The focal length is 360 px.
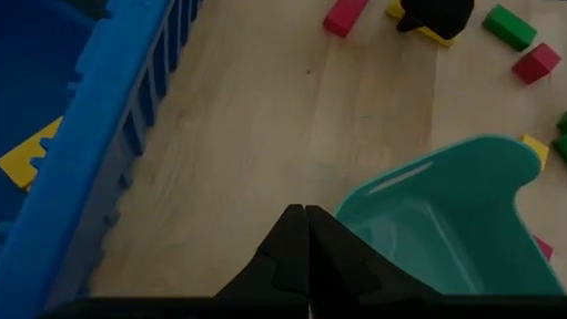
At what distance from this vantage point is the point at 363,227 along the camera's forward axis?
339 millimetres

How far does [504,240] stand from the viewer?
309 millimetres

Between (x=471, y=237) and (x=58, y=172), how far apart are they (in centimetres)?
33.8

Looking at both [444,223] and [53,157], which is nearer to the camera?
[53,157]

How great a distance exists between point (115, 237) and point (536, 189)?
430 mm

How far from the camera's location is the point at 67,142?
12.1 cm

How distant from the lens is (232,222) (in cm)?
31.9

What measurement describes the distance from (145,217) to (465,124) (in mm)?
349

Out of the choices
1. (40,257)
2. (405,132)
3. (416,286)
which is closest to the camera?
(416,286)

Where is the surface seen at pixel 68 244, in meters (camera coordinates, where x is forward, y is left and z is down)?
(0.114, 0.070, 0.028)

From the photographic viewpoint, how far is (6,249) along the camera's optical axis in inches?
4.22

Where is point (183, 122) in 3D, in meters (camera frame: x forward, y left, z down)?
(0.340, 0.096, -0.036)

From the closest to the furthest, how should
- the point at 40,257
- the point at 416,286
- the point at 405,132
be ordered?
the point at 416,286, the point at 40,257, the point at 405,132

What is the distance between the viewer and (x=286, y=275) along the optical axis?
0.064m

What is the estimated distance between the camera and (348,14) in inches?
15.92

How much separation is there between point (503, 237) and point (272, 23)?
1.014 ft

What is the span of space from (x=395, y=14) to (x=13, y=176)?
1.384ft

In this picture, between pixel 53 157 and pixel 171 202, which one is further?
pixel 171 202

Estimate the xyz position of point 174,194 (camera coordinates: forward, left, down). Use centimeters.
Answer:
(31.7, 9.7, 3.1)

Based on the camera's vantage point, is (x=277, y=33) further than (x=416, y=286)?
Yes

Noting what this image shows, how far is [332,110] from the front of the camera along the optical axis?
0.377 meters

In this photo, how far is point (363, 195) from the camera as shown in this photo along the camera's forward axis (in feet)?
0.816

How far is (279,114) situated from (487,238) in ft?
0.731
